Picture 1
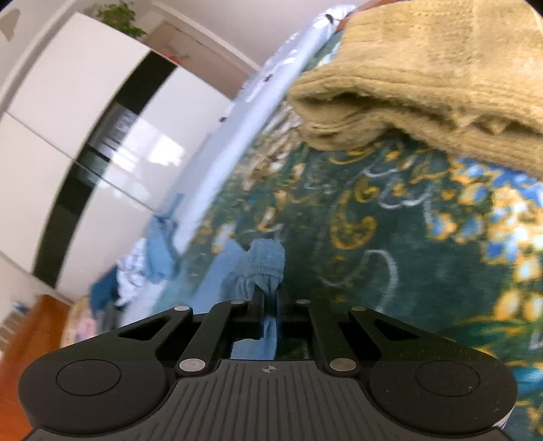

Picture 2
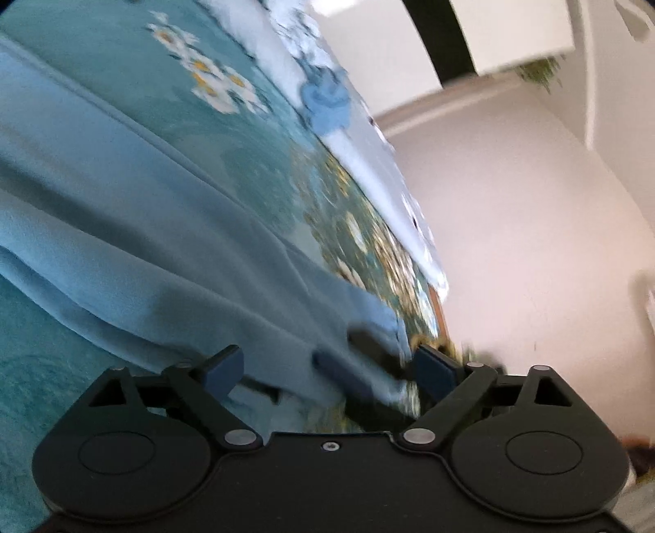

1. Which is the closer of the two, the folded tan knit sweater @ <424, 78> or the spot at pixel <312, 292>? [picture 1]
The folded tan knit sweater @ <424, 78>.
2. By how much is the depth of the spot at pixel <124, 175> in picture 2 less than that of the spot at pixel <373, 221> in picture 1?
0.04 m.
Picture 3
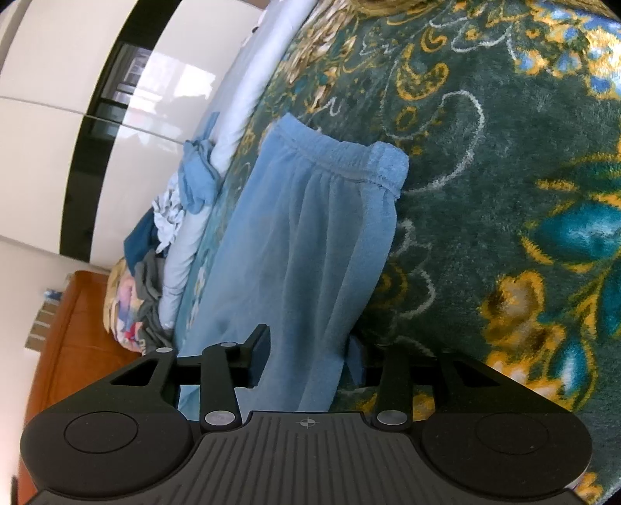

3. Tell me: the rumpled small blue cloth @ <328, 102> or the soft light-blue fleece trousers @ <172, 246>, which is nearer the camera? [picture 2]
The soft light-blue fleece trousers.
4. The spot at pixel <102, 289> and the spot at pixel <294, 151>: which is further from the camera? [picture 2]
The spot at pixel <294, 151>.
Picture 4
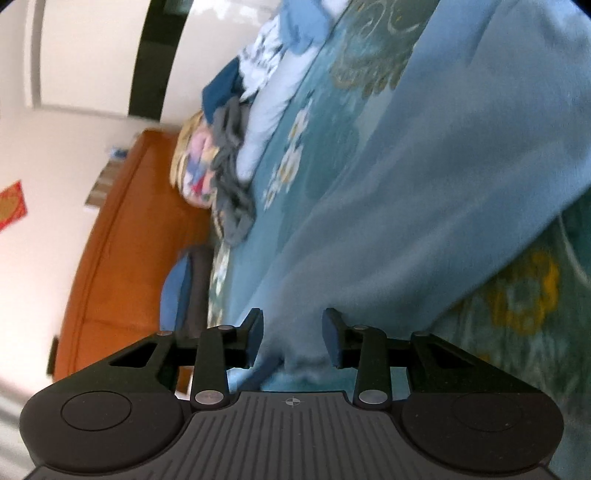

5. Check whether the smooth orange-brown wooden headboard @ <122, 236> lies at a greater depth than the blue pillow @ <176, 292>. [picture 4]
Yes.
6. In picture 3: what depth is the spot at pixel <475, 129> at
Approx. 0.11 m.
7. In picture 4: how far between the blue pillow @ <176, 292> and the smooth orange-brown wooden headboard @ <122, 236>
Approx. 0.49 m.
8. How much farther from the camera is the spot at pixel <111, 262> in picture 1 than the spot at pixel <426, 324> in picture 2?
0.89 m.
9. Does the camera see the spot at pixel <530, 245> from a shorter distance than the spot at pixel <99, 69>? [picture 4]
Yes.
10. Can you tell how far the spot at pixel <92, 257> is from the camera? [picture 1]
Approx. 1.65 m.
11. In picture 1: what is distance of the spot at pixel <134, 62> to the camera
Approx. 1.40 m.
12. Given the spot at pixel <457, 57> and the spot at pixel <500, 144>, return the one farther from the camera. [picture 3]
The spot at pixel <457, 57>.
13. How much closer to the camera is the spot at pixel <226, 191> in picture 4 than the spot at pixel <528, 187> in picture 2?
1.46 m.
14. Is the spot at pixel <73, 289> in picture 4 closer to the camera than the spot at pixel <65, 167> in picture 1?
Yes.
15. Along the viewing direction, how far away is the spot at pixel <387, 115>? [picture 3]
Approx. 0.17 m.
